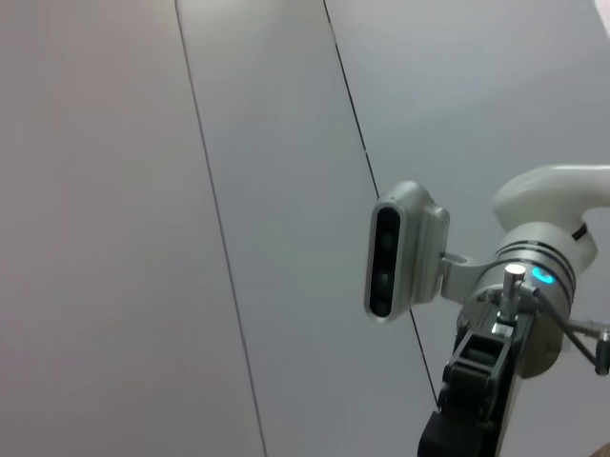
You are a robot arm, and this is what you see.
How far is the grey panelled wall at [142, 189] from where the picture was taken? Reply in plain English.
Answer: That's 62.2 cm.
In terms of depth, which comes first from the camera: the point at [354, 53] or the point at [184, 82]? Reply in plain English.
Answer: The point at [184, 82], I think.
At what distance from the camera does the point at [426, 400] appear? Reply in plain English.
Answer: 94.6 cm.
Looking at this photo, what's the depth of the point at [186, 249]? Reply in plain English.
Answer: Looks like 64.7 cm.
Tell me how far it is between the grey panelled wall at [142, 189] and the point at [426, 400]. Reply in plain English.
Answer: About 58.8 cm apart.
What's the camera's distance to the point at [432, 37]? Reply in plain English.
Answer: 84.3 cm, roughly.
